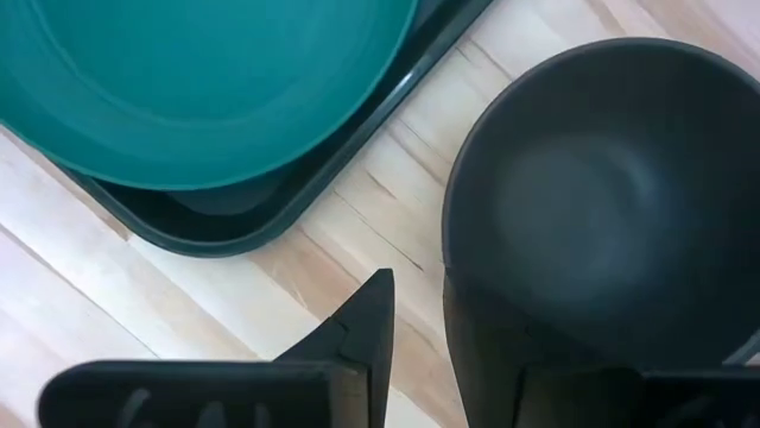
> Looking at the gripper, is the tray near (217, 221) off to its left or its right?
Left
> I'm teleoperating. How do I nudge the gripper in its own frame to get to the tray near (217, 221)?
Left 10.7 cm, then down 2.8 cm, then forward 11.8 cm
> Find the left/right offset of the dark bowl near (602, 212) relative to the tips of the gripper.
Right 11.7 cm
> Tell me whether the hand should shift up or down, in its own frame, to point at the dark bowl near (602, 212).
Down
